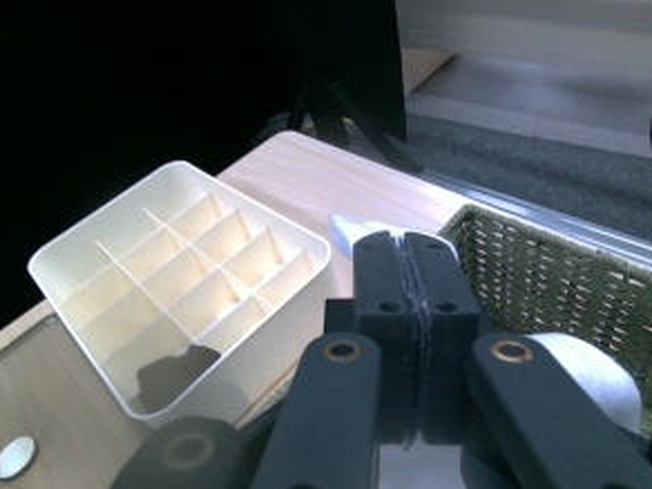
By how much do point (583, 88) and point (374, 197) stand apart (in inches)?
59.82

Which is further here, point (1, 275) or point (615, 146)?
point (615, 146)

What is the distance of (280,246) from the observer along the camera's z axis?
49.5 cm

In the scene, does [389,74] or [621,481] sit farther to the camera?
[389,74]

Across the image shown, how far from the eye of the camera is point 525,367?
6.5 centimetres

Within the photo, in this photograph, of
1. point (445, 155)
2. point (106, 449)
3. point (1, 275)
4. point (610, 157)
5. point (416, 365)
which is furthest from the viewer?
point (445, 155)

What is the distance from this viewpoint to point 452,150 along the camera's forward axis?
166.7cm

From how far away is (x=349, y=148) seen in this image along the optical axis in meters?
1.83

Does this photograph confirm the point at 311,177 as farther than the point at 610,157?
No

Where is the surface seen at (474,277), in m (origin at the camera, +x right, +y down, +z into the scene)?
(0.120, 0.027, 0.384)

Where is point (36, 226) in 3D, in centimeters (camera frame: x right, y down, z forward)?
(-76.3, -4.7, 132.2)

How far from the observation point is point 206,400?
360 millimetres

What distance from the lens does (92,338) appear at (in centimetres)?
46.3

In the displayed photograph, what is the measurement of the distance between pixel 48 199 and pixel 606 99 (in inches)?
69.49

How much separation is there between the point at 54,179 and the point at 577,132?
1.56 m

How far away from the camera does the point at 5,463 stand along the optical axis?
43.4 cm

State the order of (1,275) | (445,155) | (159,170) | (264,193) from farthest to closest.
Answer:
(445,155) > (1,275) > (264,193) > (159,170)

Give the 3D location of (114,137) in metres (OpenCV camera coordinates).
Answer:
(-0.583, -0.297, 1.374)

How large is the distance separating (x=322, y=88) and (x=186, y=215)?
3.973ft

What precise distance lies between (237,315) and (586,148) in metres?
1.42

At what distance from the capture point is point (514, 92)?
5.921 feet

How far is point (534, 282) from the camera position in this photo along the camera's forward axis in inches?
13.13

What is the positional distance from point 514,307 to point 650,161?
1.31m
